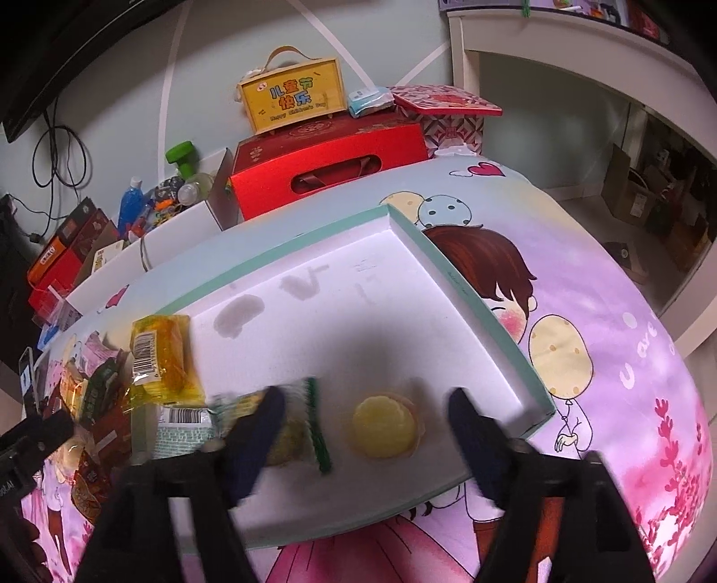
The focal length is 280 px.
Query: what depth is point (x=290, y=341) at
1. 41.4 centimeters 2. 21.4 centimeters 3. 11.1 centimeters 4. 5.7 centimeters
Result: 2
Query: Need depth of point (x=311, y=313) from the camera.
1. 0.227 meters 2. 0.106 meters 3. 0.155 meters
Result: 1
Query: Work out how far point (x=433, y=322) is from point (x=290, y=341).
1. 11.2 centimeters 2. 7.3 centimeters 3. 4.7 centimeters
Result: 1
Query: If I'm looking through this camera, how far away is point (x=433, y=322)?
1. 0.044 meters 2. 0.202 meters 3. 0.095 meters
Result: 2
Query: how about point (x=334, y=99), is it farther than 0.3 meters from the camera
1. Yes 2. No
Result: 1
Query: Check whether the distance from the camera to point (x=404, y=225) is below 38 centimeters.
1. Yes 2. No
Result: 1
